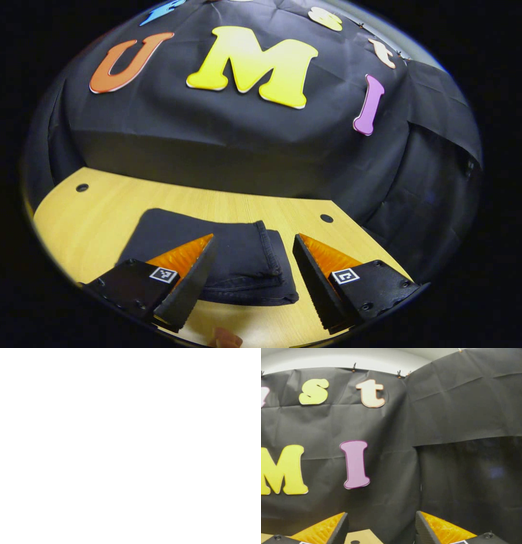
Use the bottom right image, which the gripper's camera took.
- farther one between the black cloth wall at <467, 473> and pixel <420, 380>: Pixel <420, 380>
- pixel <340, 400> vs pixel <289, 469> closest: Pixel <289, 469>
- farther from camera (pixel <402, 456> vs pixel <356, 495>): Pixel <402, 456>
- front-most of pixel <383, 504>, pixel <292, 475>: Pixel <292, 475>
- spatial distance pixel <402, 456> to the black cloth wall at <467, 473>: 44.8 cm
